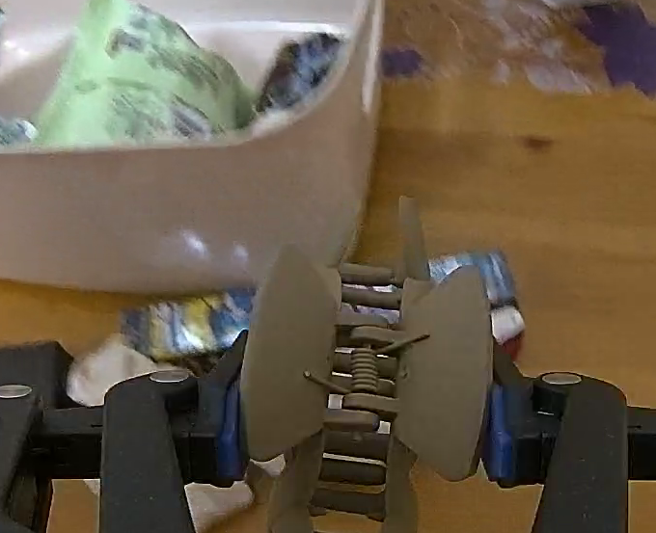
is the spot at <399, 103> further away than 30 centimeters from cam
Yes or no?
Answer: Yes.
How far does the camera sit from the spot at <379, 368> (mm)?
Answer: 123 millimeters.
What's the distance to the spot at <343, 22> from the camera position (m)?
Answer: 0.378 meters.
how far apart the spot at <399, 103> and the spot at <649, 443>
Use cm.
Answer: 30.0 centimeters.
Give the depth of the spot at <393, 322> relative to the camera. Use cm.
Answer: 12.6 centimeters.
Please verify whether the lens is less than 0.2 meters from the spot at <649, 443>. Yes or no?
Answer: Yes.
